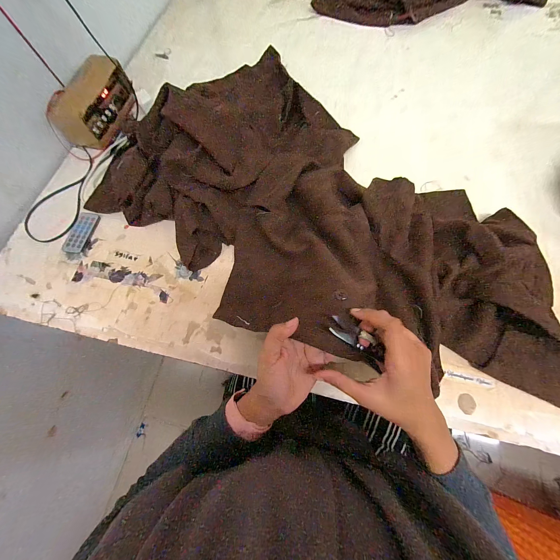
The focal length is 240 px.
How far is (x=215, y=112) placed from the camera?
44.6 centimetres

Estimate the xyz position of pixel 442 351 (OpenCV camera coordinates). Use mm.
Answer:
(247, 108, 366)

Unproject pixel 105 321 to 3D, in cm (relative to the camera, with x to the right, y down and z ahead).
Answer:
(-29.4, 7.0, 40.6)

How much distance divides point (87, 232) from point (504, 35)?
108.6cm

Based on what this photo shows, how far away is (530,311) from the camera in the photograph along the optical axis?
34.4 cm

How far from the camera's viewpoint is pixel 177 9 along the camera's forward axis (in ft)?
2.296

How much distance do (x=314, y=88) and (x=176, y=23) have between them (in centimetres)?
49.2

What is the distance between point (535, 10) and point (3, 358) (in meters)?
1.527

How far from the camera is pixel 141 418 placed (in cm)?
100.9

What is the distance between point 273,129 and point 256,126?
31mm

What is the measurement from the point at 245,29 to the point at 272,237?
0.696 m

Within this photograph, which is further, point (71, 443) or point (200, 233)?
point (71, 443)

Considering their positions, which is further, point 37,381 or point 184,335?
point 37,381

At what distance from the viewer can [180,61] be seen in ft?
2.060

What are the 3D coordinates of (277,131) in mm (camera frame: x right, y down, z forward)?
(-6, -287, 465)

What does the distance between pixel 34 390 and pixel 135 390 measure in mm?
419

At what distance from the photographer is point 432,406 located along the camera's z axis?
266mm

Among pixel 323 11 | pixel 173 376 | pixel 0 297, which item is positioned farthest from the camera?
pixel 173 376

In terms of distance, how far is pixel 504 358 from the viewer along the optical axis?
13.85 inches

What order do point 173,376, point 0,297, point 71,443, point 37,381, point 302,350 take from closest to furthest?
1. point 302,350
2. point 0,297
3. point 37,381
4. point 71,443
5. point 173,376

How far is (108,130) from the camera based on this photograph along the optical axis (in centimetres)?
52.8

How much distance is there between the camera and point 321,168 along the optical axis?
409mm

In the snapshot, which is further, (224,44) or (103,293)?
(224,44)
